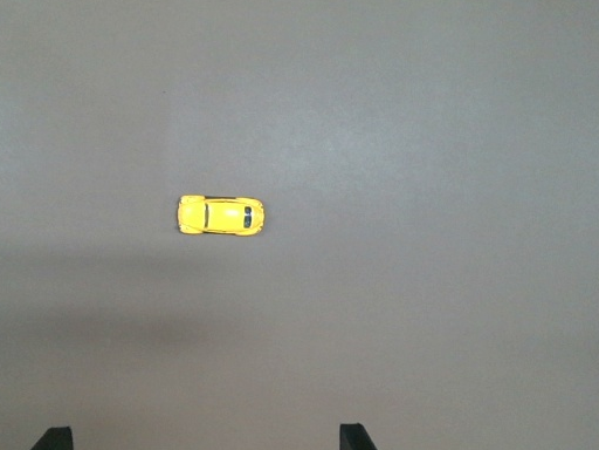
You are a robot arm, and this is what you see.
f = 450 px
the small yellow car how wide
0.042m or so.
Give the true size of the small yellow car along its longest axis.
around 0.106m
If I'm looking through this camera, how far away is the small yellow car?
About 0.537m from the camera.
